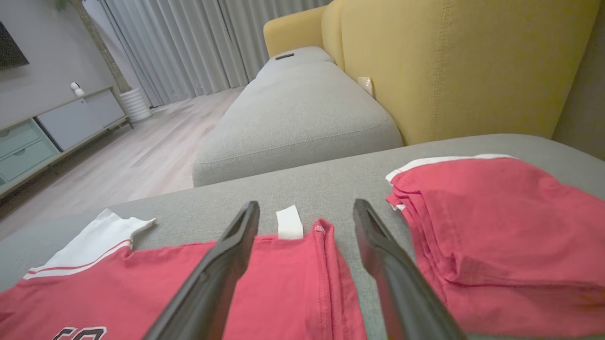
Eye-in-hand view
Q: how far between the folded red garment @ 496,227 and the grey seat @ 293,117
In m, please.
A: 0.539
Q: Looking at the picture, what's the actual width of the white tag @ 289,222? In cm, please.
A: 2.6
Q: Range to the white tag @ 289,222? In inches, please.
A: 10.3
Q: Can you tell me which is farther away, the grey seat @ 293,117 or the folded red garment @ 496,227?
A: grey seat
